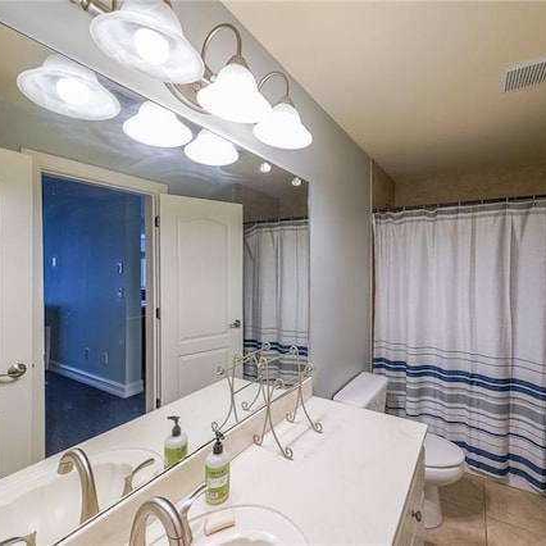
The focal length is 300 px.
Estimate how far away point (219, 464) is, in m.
0.762
